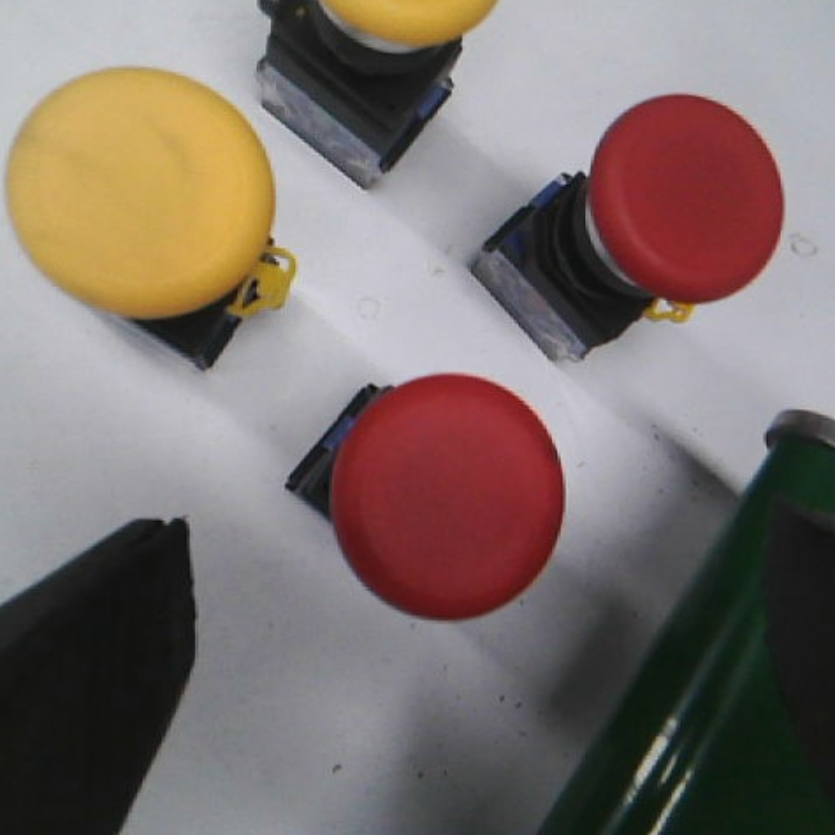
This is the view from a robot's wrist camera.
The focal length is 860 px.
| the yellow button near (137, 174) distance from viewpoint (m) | 0.129 |
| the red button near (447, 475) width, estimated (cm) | 3.8 |
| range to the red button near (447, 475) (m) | 0.136 |
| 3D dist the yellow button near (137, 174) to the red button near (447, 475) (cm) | 6.5 |
